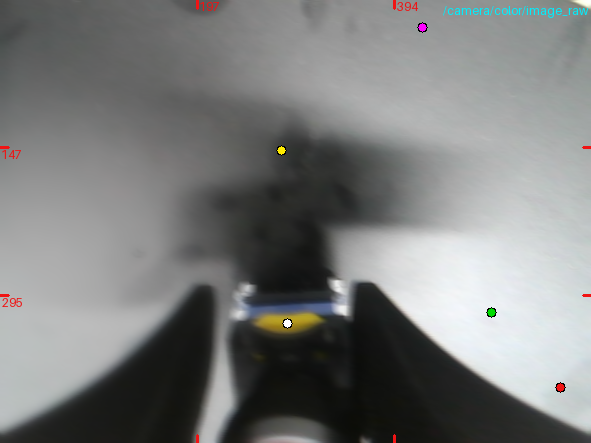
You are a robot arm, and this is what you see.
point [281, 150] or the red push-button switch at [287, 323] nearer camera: The red push-button switch at [287, 323].
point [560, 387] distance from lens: 16 cm.
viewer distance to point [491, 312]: 15 cm.
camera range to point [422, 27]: 13 cm.
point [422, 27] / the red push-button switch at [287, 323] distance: 9 cm.
